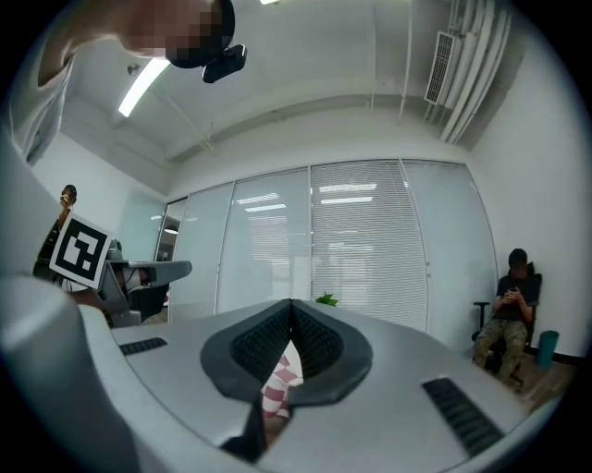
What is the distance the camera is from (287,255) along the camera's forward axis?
138.1cm

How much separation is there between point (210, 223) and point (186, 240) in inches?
22.21

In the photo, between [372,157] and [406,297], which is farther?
[372,157]

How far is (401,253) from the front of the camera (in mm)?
1095

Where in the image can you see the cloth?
[276,393]

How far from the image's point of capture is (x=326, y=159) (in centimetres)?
158.9

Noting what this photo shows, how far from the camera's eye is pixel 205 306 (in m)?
1.452

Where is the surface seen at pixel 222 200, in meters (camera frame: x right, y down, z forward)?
(-1.062, -0.489, 1.857)

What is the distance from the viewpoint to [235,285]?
1.434 m

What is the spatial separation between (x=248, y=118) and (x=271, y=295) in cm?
257.5

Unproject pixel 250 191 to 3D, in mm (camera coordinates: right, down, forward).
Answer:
(-606, -558, 1759)

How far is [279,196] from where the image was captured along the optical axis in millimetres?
1608

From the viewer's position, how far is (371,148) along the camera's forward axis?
4.821 ft

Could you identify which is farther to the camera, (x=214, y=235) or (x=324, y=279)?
(x=214, y=235)

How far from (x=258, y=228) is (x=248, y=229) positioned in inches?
5.43

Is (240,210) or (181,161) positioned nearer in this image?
(240,210)

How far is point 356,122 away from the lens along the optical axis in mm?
1645

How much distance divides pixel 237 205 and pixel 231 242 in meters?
0.502
